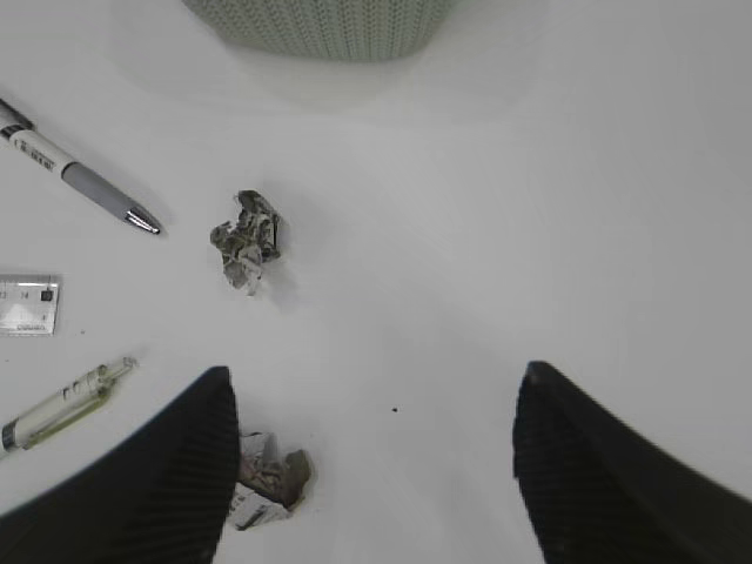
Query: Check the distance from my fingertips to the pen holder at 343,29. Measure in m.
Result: 0.186 m
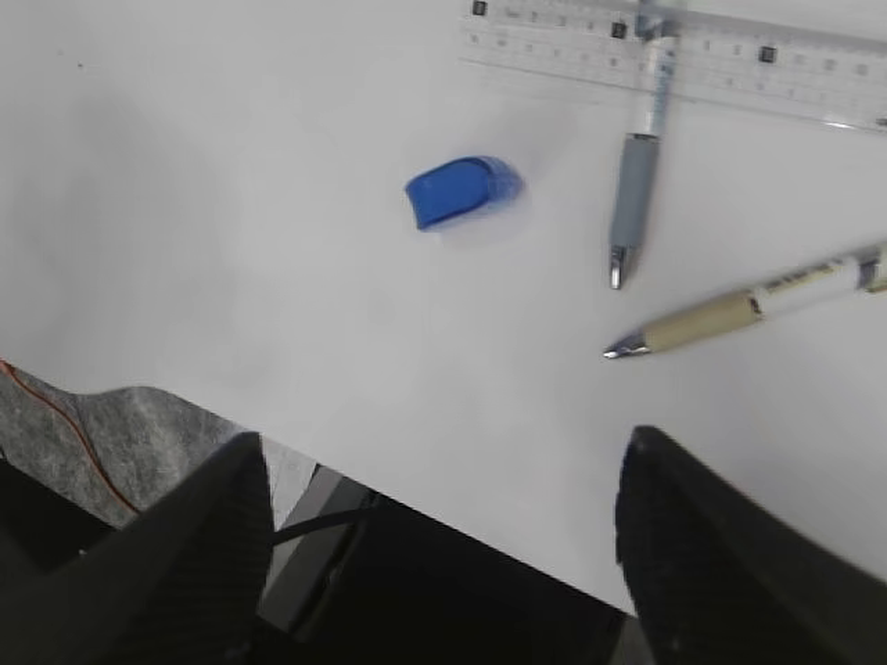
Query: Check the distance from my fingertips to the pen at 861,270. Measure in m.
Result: 0.178 m
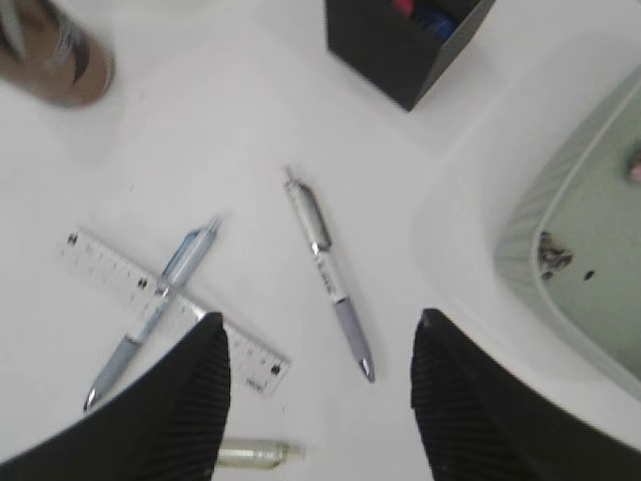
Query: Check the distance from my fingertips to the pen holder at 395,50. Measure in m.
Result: 0.187 m
